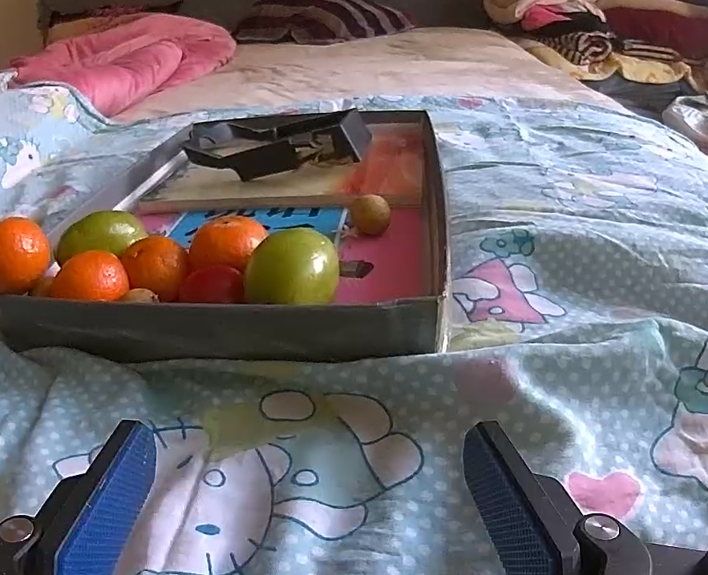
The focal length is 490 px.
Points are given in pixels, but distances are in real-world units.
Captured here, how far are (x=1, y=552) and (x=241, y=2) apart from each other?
2224mm

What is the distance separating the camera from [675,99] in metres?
1.345

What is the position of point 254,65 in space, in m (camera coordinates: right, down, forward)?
(-0.230, -0.536, 1.087)

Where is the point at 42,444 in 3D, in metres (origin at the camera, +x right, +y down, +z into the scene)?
(-0.120, 0.061, 0.158)

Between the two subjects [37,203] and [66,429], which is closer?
[66,429]

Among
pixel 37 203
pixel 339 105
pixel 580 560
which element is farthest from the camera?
pixel 339 105

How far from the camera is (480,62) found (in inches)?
36.81

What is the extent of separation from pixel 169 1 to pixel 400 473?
90.76 inches

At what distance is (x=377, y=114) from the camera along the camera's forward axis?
435mm

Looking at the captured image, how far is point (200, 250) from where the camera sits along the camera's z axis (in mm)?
229

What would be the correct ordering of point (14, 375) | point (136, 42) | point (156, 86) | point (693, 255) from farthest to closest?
point (136, 42)
point (156, 86)
point (693, 255)
point (14, 375)

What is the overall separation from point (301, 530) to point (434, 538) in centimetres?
4.1

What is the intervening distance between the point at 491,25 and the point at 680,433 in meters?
2.039

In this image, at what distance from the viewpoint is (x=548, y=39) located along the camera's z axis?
1.437 metres

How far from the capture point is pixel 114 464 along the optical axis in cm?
9.0

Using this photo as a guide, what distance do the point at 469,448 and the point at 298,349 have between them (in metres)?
0.090

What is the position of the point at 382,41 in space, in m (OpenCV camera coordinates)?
(0.095, -0.745, 1.368)

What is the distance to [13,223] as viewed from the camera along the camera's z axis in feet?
0.660

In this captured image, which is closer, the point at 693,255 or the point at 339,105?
the point at 693,255

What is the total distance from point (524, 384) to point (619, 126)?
18.17 inches

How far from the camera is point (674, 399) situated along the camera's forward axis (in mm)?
166

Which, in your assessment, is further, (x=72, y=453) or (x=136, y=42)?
(x=136, y=42)

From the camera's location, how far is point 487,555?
125mm
